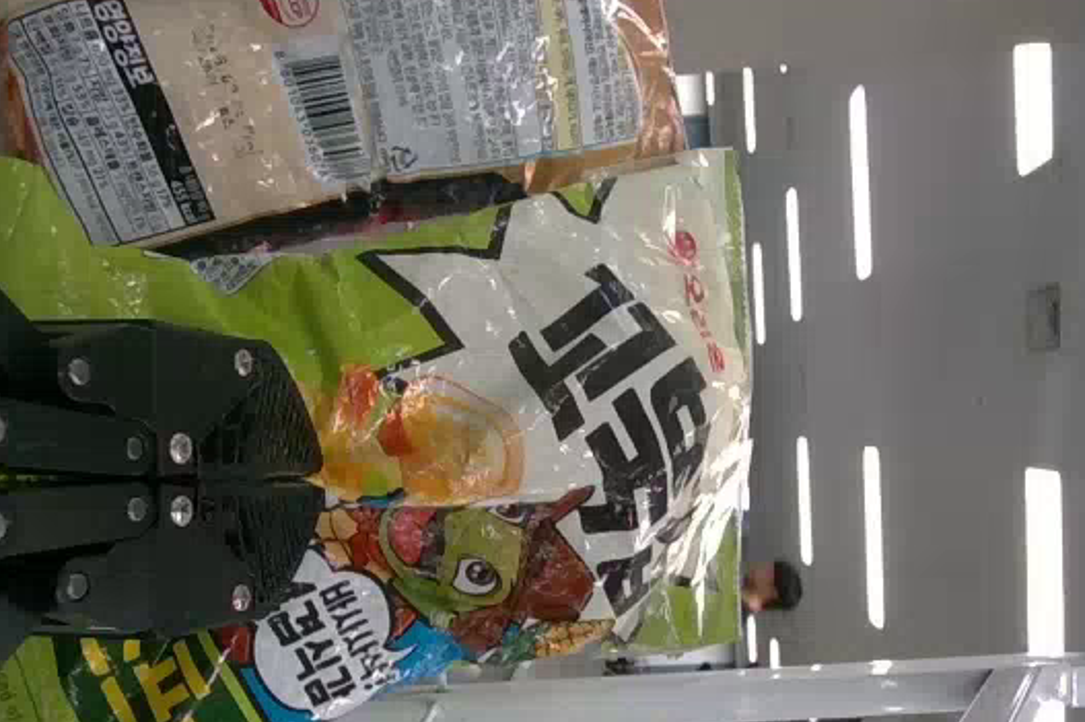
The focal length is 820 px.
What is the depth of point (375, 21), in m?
0.221
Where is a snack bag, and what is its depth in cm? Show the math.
Location: (184, 110)
Endpoints: (7, 115), (678, 115)
Size in pixels = 678 − 7 = 671 px
True size ≈ 19.0 cm
Depth = focal length × true size / size in pixels = 820 × 19.0 / 671 = 23.2 cm
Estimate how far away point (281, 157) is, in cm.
23.1
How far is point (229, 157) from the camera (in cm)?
22.6
